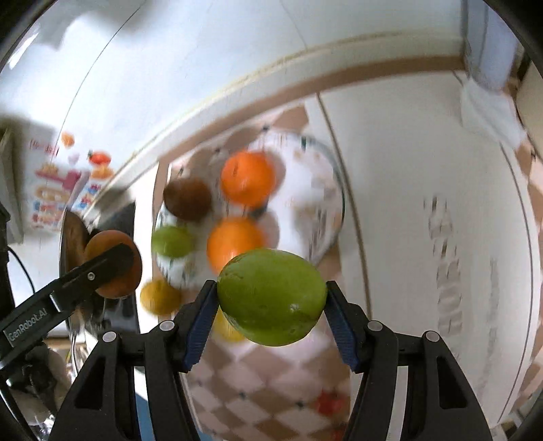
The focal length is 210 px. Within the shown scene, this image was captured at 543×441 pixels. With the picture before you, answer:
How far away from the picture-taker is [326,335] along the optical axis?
0.191 meters

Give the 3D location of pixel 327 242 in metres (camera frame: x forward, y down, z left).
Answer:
(0.180, 0.010, -0.050)

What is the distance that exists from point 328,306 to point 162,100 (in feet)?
1.127

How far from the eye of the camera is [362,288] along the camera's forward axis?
0.184 meters

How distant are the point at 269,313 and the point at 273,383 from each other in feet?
0.623

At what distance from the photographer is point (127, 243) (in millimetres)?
131

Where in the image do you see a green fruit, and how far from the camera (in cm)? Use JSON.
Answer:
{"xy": [271, 301], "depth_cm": 8.9}

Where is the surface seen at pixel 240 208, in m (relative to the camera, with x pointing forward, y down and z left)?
(0.253, -0.027, 0.036)

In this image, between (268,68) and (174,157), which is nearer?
(268,68)

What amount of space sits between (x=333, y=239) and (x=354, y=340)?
0.387 ft

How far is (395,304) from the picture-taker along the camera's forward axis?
0.544 ft

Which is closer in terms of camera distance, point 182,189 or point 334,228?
point 334,228

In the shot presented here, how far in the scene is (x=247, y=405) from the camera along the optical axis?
0.214m

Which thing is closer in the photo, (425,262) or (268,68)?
(425,262)

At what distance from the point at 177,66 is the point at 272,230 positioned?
25.4 cm

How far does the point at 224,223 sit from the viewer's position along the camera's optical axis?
20.1 centimetres

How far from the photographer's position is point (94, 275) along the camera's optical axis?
0.094 metres

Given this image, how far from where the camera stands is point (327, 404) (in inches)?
6.05
